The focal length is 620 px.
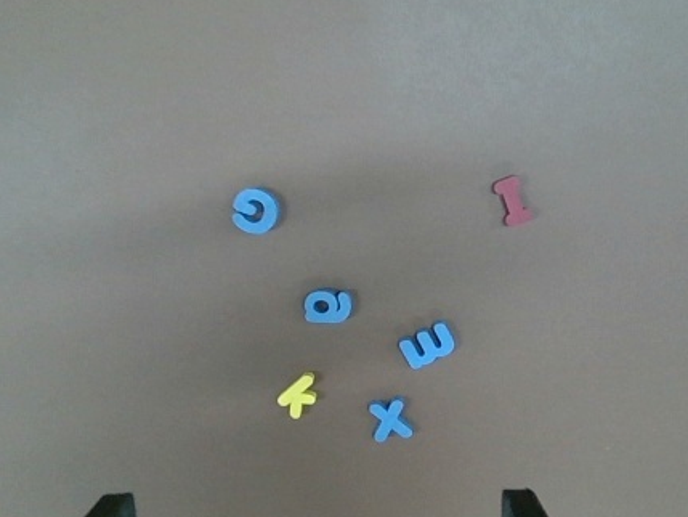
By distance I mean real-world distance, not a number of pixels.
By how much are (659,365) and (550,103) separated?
0.20 m

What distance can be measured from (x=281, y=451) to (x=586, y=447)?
23.4 cm

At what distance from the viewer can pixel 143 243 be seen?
18.19 inches

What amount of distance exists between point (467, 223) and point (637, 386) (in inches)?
6.83

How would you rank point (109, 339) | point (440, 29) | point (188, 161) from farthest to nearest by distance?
point (109, 339) > point (188, 161) > point (440, 29)

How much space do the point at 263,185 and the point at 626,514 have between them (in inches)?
14.66

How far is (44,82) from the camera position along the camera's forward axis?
0.44 metres

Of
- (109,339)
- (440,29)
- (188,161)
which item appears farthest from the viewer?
(109,339)

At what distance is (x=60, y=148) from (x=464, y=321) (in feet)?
1.04

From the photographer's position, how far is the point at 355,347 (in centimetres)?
46.2

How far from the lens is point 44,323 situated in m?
0.49

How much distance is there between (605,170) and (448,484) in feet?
0.86

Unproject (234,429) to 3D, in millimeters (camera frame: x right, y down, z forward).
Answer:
(-86, 135, 490)

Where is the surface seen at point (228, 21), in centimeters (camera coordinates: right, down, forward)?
(-7.7, -15.7, 41.8)

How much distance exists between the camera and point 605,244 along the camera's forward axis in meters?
0.42

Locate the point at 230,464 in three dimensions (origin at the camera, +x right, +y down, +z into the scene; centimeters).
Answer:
(-9.2, 16.6, 49.8)

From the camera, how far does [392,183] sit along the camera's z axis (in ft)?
1.41

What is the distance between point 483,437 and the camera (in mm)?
466

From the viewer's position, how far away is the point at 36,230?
47.0 centimetres

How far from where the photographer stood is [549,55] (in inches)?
15.67

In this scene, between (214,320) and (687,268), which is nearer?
(687,268)

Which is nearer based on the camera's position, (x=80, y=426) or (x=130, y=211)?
(x=130, y=211)

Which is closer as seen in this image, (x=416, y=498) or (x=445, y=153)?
(x=445, y=153)
